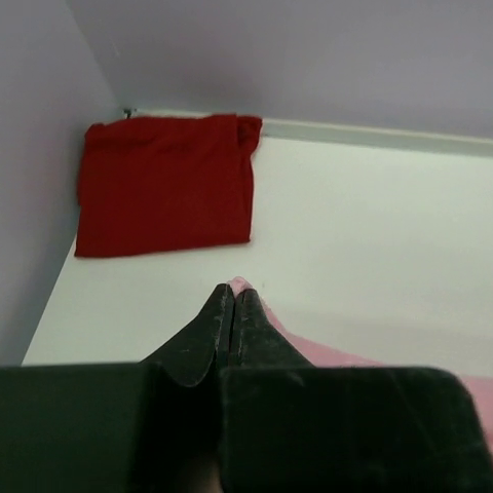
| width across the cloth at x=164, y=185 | 25 cm |
